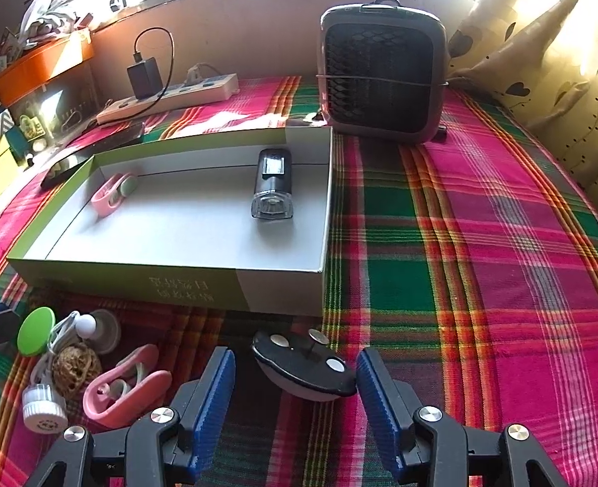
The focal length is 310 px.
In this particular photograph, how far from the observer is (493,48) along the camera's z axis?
0.344 m

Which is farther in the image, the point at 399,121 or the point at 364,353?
the point at 399,121

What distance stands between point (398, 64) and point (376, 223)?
0.474 ft

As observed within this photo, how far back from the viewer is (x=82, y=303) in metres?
0.171

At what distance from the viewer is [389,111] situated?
25.2 centimetres

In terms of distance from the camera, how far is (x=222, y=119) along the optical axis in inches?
13.99

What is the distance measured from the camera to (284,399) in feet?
0.410

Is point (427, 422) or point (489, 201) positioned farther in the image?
point (489, 201)

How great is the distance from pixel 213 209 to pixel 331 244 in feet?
0.303

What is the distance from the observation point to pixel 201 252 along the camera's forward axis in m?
0.191

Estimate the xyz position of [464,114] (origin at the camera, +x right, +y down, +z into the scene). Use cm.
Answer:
(22.3, -18.1, 35.5)

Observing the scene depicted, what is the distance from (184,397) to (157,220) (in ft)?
0.563

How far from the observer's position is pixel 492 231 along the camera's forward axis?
0.190 m

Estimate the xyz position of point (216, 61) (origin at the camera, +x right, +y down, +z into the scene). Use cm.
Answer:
(-15.7, -36.1, 51.9)

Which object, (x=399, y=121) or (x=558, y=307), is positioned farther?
(x=399, y=121)

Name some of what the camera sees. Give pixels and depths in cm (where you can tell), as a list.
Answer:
- black disc [303, 367]: 11.4 cm
- shallow box [280, 291]: 13.9 cm
- cream curtain [586, 89]
- tan wall [255, 40]: 48.5 cm

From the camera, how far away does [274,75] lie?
0.528 meters

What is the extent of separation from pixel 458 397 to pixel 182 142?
269 mm
